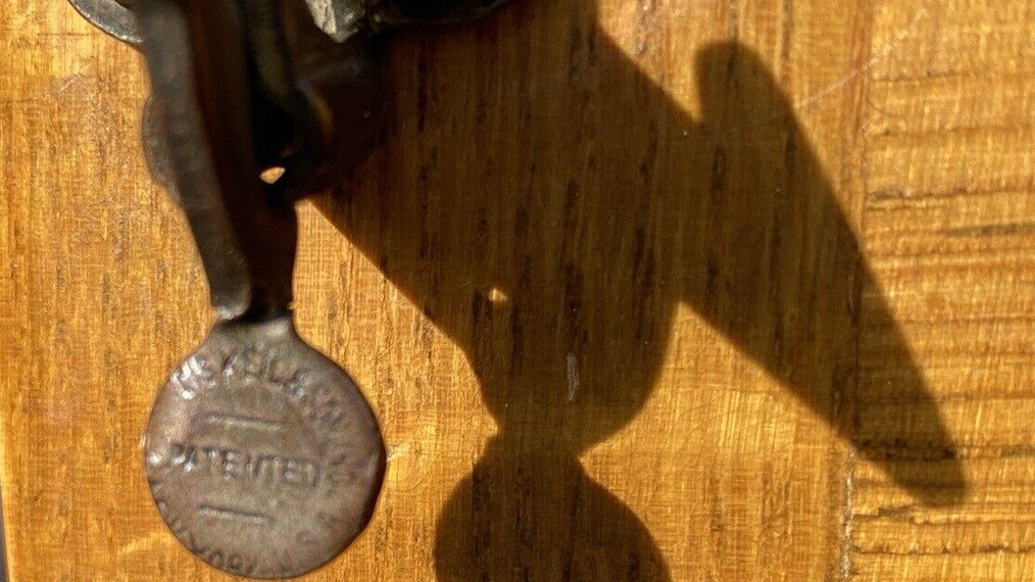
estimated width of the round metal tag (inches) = 1
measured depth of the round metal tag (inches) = 11
